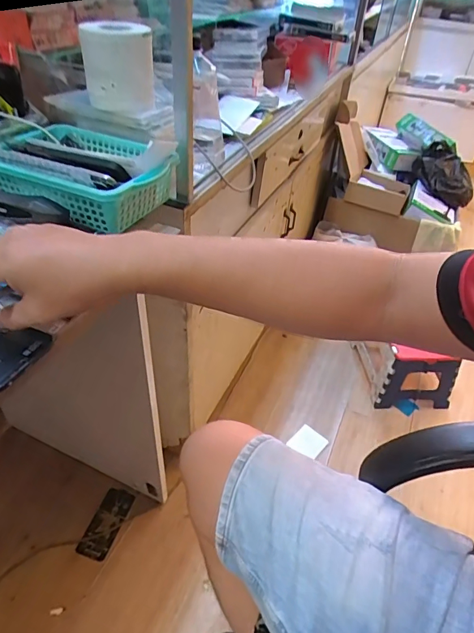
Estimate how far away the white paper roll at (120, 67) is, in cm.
62.5
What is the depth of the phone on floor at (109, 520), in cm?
101.8
